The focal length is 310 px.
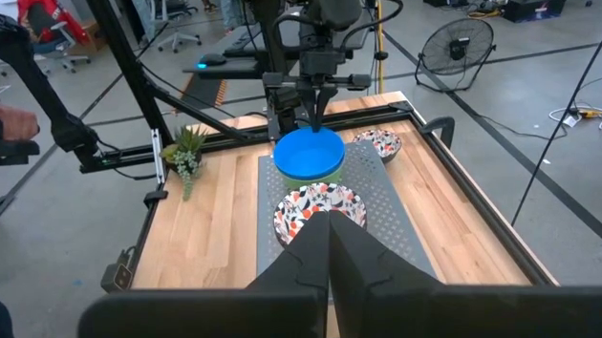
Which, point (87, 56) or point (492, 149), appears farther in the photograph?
point (87, 56)

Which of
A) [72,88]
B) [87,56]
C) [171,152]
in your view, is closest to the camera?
[171,152]

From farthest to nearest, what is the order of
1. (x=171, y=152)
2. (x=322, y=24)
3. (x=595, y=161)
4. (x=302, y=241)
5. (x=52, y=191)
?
(x=52, y=191), (x=595, y=161), (x=171, y=152), (x=322, y=24), (x=302, y=241)

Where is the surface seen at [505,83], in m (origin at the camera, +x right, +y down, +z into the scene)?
(1.805, -0.756, 2.733)

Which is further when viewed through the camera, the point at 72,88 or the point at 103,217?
the point at 72,88

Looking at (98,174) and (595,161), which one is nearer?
(595,161)

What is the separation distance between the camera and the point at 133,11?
4508 millimetres

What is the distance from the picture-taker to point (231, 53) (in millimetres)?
1352

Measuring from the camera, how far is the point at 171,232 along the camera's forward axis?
0.71 metres

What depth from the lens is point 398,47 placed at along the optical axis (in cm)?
368.4

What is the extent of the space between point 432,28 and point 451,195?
4.05m

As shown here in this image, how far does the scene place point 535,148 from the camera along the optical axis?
203.2cm

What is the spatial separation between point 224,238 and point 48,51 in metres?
5.44

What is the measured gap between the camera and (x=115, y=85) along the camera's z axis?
3.85 meters

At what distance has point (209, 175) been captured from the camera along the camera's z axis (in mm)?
853

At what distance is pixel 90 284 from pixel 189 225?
1.40m

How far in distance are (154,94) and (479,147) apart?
2066mm

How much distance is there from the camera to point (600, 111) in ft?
7.21

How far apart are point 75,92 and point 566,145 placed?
5002mm

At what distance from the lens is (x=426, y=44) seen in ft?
8.65

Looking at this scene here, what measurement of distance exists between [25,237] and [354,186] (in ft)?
8.06

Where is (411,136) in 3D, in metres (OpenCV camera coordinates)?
(0.311, -0.093, 0.874)

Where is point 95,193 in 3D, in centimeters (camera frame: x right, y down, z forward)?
(-152.9, 18.1, 227.4)
